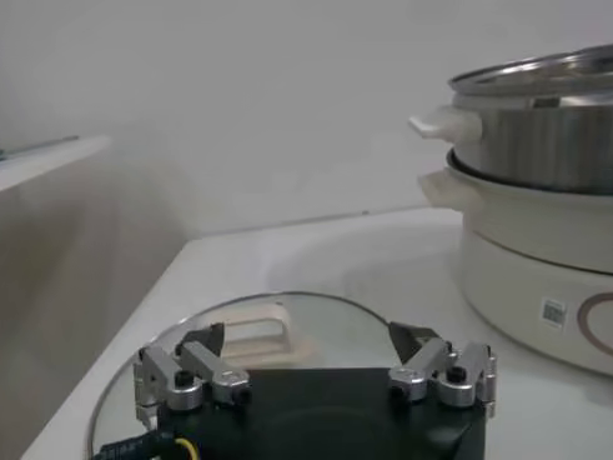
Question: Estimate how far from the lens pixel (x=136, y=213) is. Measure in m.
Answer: 0.735 metres or so.

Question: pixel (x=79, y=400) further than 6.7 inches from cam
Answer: yes

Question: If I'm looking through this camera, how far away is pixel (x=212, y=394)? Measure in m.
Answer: 0.153 metres or so.

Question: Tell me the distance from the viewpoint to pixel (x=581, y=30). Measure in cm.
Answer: It's 61.1 centimetres away.

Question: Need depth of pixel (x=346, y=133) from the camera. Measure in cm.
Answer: The depth is 67.5 centimetres.

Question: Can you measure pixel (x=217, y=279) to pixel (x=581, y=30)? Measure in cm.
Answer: 63.2 centimetres

